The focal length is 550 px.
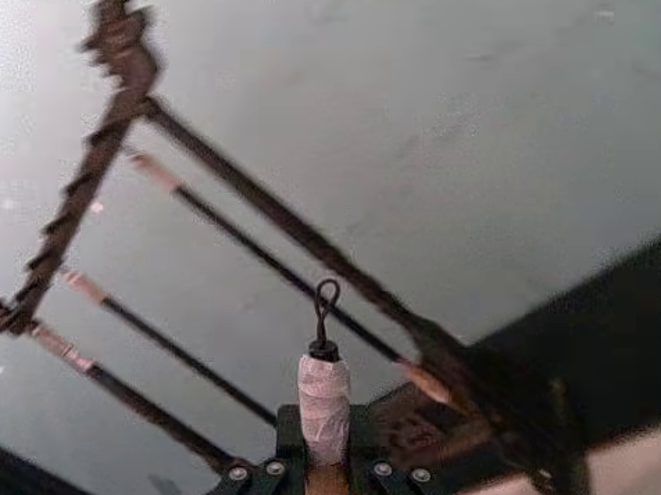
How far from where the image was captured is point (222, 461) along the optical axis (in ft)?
1.40

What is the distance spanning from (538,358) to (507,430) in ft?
0.47

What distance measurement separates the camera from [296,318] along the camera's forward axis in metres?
0.57

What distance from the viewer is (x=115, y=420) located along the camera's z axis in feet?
2.60

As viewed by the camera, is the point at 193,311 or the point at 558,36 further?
the point at 193,311

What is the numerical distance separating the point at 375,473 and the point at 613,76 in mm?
325

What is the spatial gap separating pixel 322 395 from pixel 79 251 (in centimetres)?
52.1

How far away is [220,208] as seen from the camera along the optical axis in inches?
19.73

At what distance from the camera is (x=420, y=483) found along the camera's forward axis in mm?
132

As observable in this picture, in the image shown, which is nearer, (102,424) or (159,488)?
(102,424)

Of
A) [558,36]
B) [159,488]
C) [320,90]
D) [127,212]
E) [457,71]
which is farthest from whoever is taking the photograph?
[159,488]

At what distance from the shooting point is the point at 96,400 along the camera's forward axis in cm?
77.0

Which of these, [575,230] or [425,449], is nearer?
[425,449]

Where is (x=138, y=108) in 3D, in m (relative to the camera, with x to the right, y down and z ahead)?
(-0.095, -0.069, 0.264)

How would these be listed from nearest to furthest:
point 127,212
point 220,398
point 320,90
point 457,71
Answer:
point 457,71, point 320,90, point 127,212, point 220,398

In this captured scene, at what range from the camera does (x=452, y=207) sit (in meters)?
0.45

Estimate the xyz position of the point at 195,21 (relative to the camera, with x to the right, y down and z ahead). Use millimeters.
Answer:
(-100, -168, 399)

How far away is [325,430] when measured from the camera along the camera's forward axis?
142 millimetres

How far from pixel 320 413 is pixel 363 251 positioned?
355mm

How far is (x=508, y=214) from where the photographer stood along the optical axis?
0.44 meters

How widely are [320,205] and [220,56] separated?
147mm

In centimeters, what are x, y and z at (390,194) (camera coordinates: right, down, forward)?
(4.9, -4.3, 45.0)

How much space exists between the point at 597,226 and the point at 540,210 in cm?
4.3
